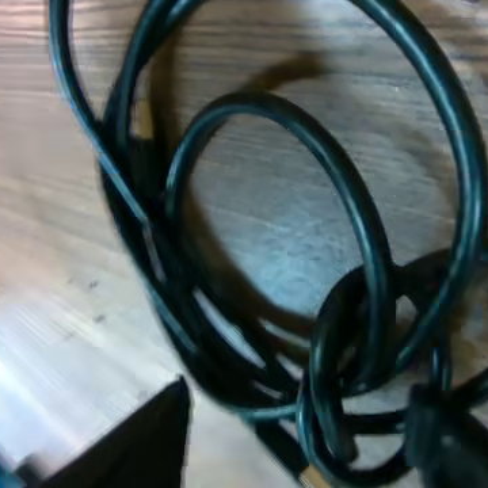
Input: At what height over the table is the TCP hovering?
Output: 3.6cm.
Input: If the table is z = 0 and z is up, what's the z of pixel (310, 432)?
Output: 2.8cm.
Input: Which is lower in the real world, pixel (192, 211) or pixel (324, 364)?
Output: Pixel (192, 211).
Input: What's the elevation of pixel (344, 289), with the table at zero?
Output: 1.7cm.
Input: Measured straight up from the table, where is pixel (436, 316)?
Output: 1.5cm.
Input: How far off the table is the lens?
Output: 9.7cm.
